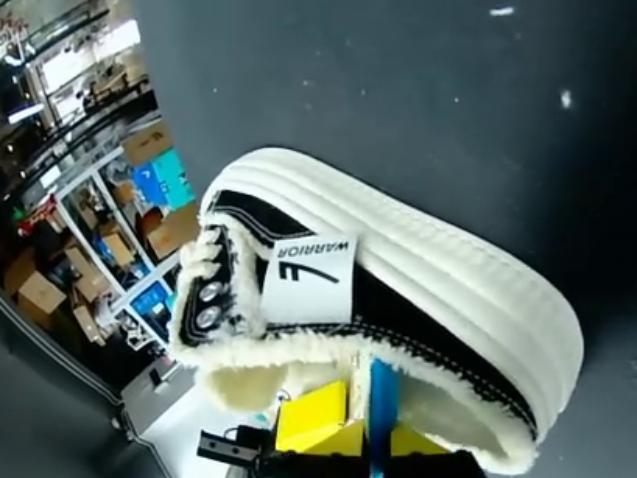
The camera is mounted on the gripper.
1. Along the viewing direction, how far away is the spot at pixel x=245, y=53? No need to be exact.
17 cm
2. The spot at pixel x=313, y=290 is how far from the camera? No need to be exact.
12 cm
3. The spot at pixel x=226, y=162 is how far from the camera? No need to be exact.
30 cm
